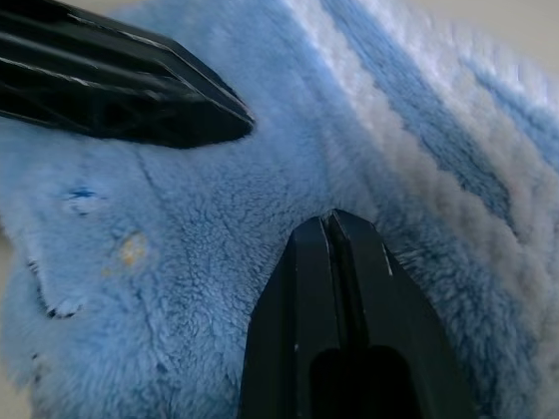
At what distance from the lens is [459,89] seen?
98mm

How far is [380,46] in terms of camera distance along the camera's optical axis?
0.110m

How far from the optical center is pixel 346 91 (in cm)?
10.7

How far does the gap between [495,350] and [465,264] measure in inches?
0.65

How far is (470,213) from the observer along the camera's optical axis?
3.24 inches

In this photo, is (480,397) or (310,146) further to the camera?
(310,146)

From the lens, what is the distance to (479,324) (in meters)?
0.070

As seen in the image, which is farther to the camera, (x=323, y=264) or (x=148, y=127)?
(x=148, y=127)

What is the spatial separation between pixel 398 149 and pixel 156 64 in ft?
0.210

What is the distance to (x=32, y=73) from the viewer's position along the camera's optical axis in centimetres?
9.2

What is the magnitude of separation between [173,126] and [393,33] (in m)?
0.068

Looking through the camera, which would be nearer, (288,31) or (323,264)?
(323,264)

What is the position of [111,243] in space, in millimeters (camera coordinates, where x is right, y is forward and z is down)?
(-38, 91, 8)

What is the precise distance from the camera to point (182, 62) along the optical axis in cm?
10.4

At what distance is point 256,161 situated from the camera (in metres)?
0.105

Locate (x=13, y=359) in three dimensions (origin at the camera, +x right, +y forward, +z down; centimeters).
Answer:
(-5.2, 7.8, 3.0)

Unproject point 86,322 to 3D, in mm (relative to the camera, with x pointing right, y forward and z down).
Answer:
(-39, 80, 23)

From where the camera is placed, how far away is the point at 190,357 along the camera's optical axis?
0.077 meters

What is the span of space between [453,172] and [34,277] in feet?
0.314

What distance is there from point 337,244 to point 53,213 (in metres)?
0.067
